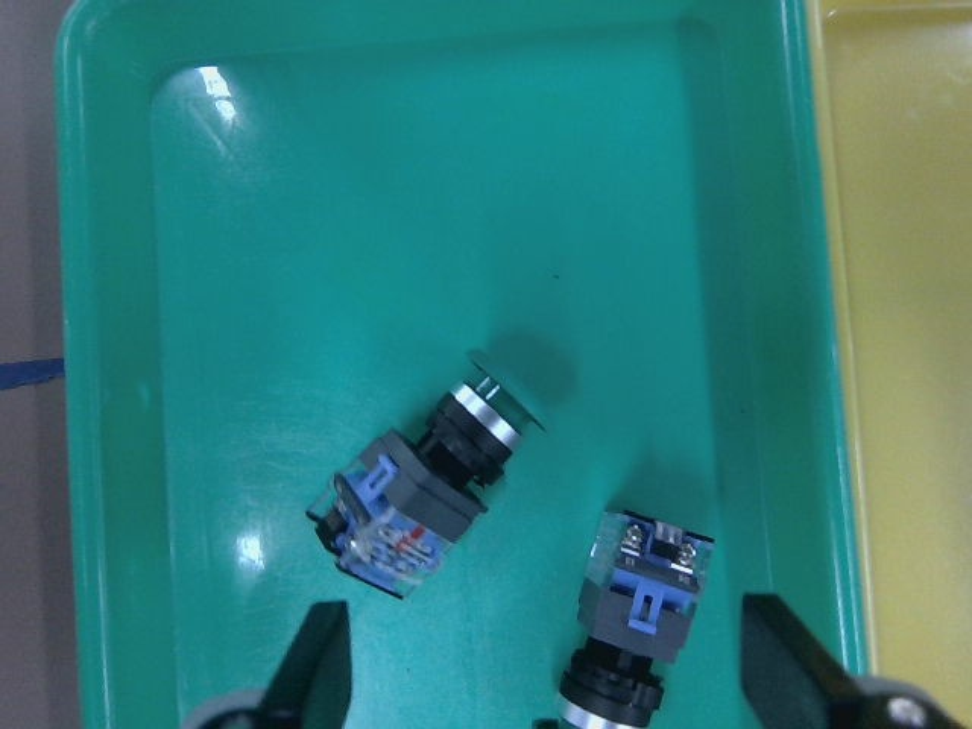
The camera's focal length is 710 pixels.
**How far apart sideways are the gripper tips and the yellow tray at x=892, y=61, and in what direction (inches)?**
right 5.4

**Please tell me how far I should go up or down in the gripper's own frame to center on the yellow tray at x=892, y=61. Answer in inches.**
up 6.2

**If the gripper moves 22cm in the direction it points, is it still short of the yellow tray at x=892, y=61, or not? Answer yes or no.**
No

